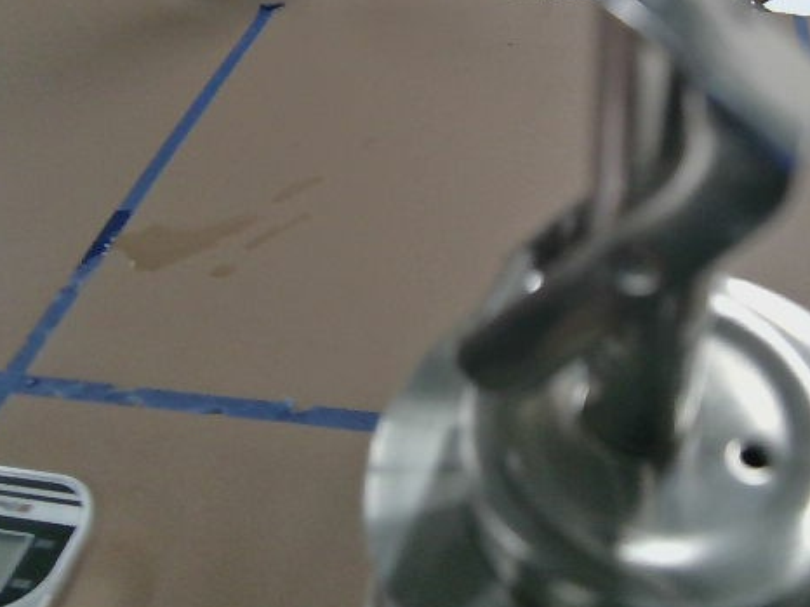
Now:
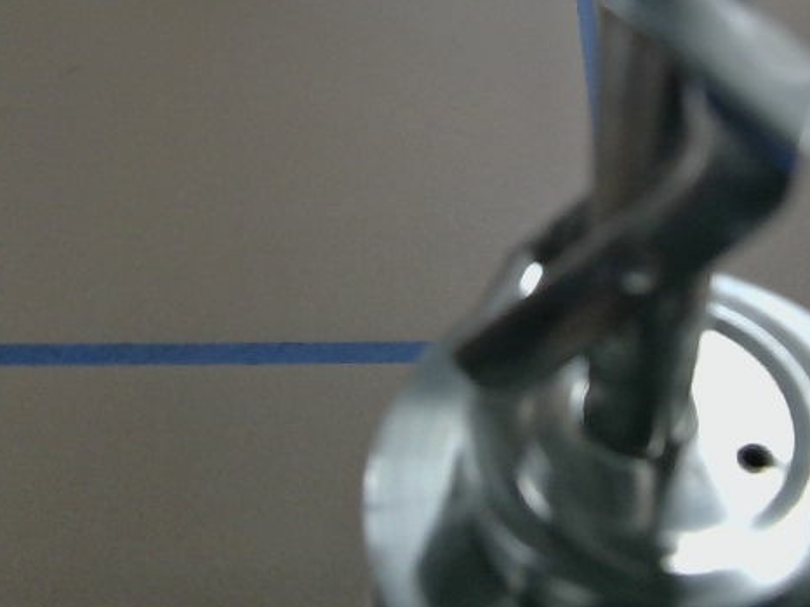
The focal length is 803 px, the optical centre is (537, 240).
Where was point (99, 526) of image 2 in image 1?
hidden
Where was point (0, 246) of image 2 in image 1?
[345, 314]
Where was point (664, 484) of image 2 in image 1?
moved
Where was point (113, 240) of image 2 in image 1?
[437, 318]
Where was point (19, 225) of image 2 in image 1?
[357, 295]
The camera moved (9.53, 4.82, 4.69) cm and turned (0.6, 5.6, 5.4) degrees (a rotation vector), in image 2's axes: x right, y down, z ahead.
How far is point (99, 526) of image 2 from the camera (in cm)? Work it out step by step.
In image 1: hidden, so can't triangulate
Depth ≈ 24.4 cm
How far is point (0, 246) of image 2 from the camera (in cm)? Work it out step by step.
In image 1: (345, 314)
Lens distortion: small
Corrected for the turn = (345, 314) rotated by (-0.6, -5.6, -5.4) degrees = (268, 347)
Shift in x = 268 − 0 = 268 px
Pixels from centre = 268 − 537 = -269 px
Depth = (focal length × move right − pixels from centre × move ahead) / shift = (803 × 9.53 − (-269) × 4.69) / 268 = (7652.59 − (-1261.61)) / 268 = 8914.2 / 268 = 33.3 cm
